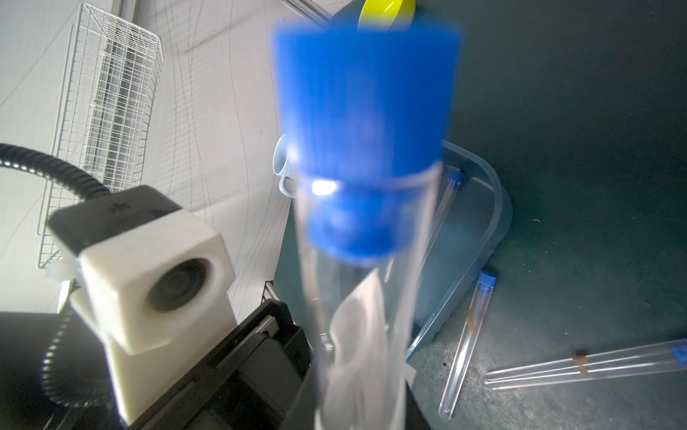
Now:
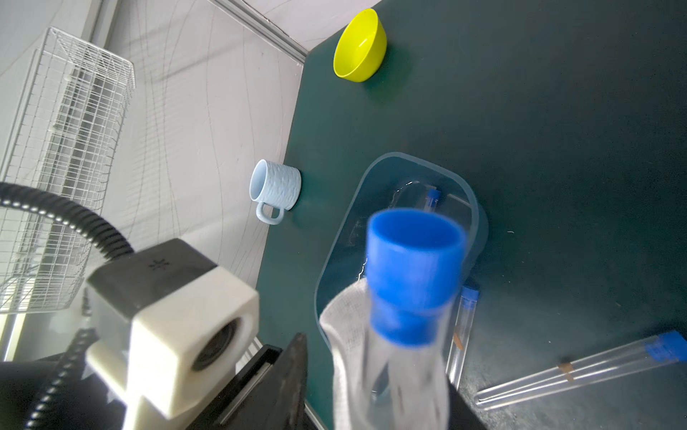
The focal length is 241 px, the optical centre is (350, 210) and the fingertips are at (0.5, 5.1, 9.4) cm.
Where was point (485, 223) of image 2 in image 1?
[509, 210]
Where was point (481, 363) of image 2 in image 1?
[493, 346]
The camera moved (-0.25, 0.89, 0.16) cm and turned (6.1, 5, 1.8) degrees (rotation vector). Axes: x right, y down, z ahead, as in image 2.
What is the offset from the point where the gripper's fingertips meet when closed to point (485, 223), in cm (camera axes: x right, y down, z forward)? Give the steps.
Same point in image 1: (509, 210)
Lens distortion: small
With the camera's turn undone = (509, 210) rotated by (-6.1, -5, -1.8) degrees = (481, 231)
Parallax in y = 231 − 223 = 8 px, too small to triangulate
Depth by eye ≈ 24.1 cm
Right of the camera = (x − centre x) × depth ÷ focal length = (485 − 350) × 24.1 ÷ 241 = 13.5 cm
Down from the camera = (y − centre y) × depth ÷ focal length = (223 − 210) × 24.1 ÷ 241 = 1.3 cm
Offset = (right, down, depth) − fingertips = (13.5, 1.3, 24.1) − (0.5, 5.1, 9.4) = (13.0, -3.8, 14.7) cm
Would closing now pinch that exact spot? no
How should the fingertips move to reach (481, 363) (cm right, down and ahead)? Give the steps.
Same point in image 1: (493, 346)
Lens distortion: small
With the camera's turn undone = (493, 346) rotated by (-6.1, -5, -1.8) degrees = (479, 370)
Parallax in y = 370 − 363 = 7 px, too small to triangulate
Depth by eye ≈ 24.0 cm
Right of the camera ≈ 13.1 cm
Down from the camera ≈ 14.3 cm
Offset = (right, down, depth) − fingertips = (13.1, 14.3, 24.0) − (0.5, 5.1, 9.4) = (12.6, 9.2, 14.6) cm
Would closing now pinch that exact spot? no
